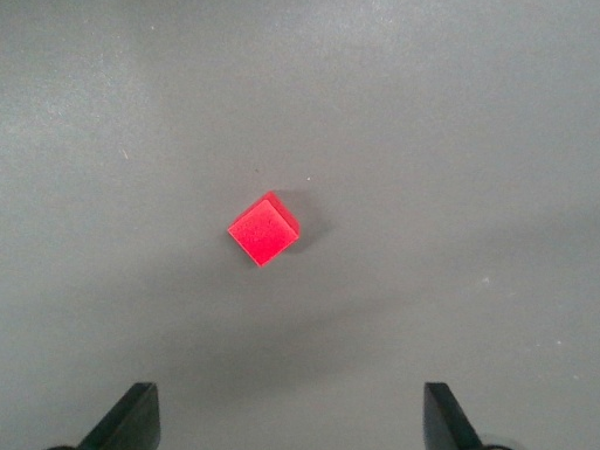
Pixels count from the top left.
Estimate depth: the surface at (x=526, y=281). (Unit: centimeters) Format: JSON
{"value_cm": 35.2}
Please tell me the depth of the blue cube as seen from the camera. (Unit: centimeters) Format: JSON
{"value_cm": null}
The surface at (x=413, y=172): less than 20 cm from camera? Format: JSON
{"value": false}
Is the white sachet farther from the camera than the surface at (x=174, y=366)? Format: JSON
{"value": null}
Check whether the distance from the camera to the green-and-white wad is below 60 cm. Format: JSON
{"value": null}
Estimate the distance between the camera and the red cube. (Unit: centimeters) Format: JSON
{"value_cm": 31.2}
